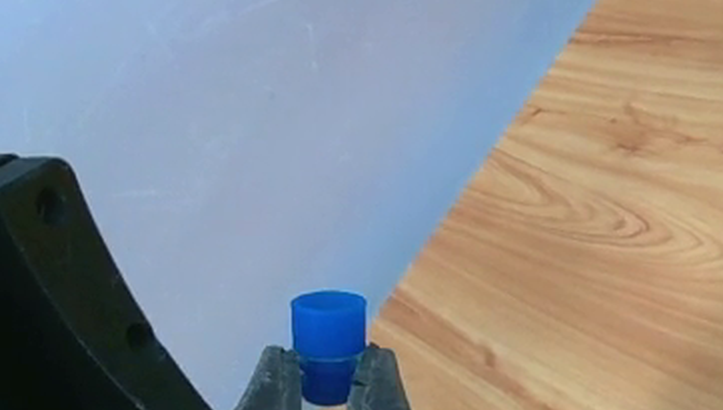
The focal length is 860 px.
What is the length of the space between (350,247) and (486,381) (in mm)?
176

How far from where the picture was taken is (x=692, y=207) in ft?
1.637

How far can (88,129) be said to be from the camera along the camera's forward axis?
53.0 cm

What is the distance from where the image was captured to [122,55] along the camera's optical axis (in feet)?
1.744

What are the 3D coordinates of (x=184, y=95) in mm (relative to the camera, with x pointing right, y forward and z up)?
(-113, 558, 70)

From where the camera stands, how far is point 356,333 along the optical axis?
13.9 cm

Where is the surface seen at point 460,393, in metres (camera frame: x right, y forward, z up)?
(0.062, 0.529, -0.117)

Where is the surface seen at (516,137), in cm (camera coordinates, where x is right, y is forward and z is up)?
(11.3, 63.1, 4.9)

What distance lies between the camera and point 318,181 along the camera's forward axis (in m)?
0.625

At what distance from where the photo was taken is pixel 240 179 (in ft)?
1.945

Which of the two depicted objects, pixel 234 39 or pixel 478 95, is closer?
pixel 234 39

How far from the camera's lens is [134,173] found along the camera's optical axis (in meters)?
0.553

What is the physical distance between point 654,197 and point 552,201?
0.073 meters

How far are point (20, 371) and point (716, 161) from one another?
1.453 ft

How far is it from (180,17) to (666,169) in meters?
0.314

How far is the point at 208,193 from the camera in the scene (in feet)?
1.916

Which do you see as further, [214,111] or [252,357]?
[252,357]

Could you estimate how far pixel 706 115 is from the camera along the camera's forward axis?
531 mm

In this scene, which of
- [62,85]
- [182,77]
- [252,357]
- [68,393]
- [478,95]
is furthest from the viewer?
[478,95]

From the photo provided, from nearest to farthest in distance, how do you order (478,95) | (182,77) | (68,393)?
(68,393)
(182,77)
(478,95)

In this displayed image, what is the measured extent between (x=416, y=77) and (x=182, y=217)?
0.203m

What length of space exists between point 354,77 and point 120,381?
1.565ft
